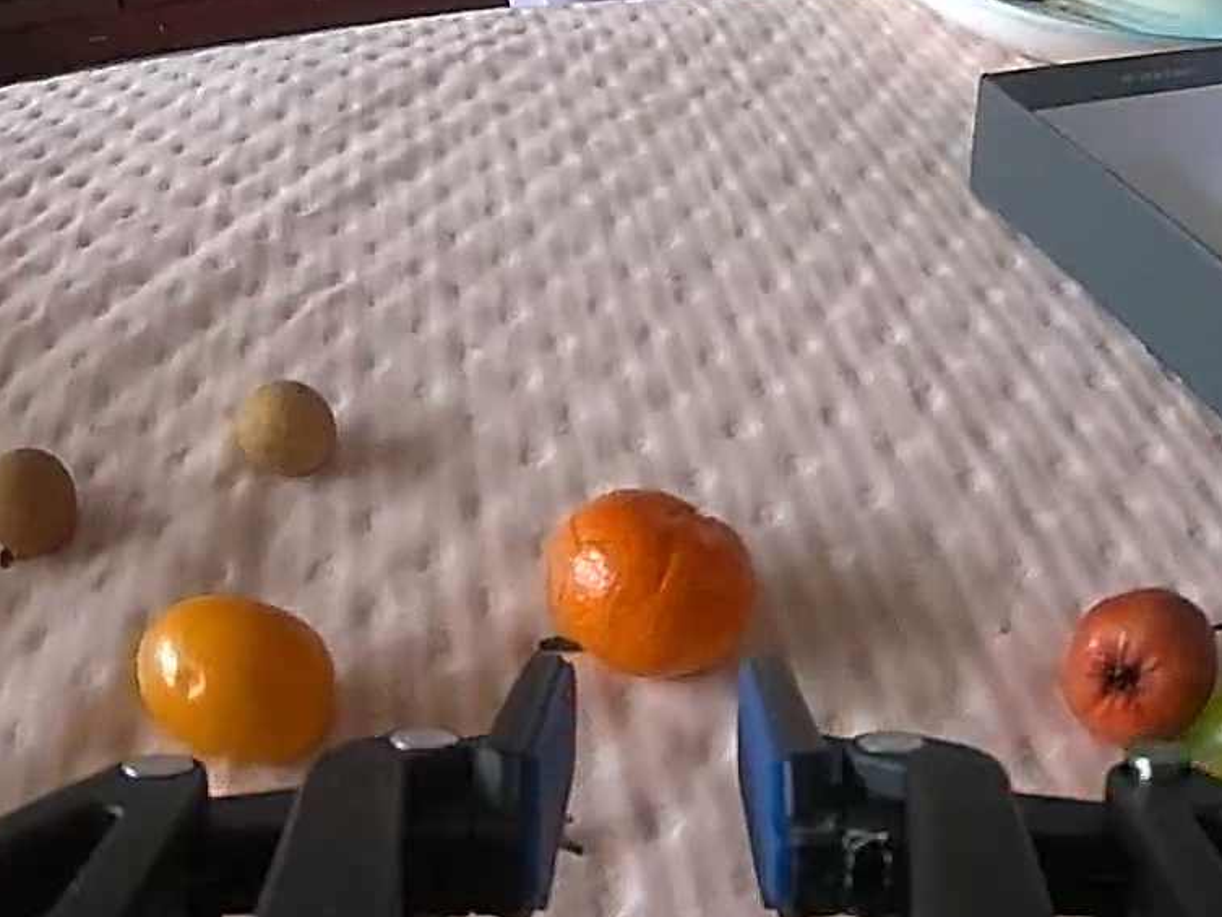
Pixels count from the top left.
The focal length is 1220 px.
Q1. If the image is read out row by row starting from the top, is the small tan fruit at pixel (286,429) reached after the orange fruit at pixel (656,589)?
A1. no

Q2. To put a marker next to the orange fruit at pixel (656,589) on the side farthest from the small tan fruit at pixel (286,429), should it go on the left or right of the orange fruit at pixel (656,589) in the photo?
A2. right

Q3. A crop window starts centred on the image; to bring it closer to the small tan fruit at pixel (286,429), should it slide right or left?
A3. left

